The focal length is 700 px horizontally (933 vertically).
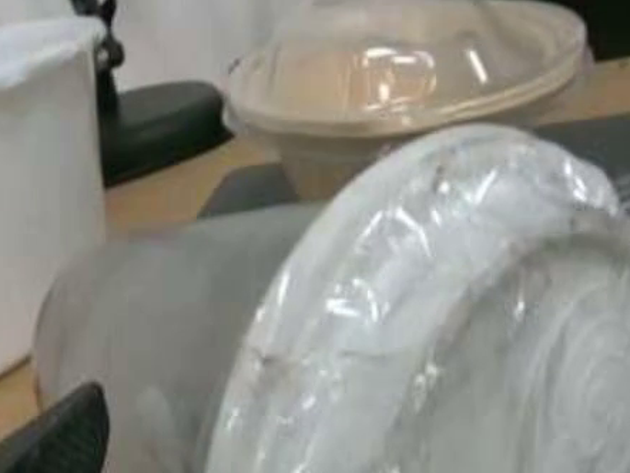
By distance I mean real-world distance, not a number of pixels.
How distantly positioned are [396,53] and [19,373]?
0.18 m

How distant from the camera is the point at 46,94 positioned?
275mm

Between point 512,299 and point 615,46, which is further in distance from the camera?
point 615,46

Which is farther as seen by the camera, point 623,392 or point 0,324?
point 0,324

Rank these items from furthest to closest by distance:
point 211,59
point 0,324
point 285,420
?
1. point 211,59
2. point 0,324
3. point 285,420

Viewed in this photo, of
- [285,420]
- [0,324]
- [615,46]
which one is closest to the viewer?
[285,420]

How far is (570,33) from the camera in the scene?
265 millimetres

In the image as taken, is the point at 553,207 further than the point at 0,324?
No

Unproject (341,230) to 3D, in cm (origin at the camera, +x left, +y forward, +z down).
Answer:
(-0.3, 8.3, 0.0)

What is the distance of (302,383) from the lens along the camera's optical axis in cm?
7.5

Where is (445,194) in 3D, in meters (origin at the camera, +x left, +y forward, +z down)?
(-0.016, 0.083, -0.004)

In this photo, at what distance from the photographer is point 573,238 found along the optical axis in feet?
0.27

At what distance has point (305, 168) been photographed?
24.6cm

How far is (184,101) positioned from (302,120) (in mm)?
321

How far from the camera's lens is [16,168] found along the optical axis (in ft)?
0.88

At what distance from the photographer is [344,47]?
252 mm

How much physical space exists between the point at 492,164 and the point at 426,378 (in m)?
0.02

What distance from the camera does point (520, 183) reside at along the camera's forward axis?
0.09 metres

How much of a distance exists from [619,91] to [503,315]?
0.43 meters

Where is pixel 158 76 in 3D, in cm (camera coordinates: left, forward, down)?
(15.1, 69.0, -11.5)

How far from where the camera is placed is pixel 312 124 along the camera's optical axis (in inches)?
8.83

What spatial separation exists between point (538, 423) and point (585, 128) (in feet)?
1.14

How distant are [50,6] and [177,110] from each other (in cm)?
24.6
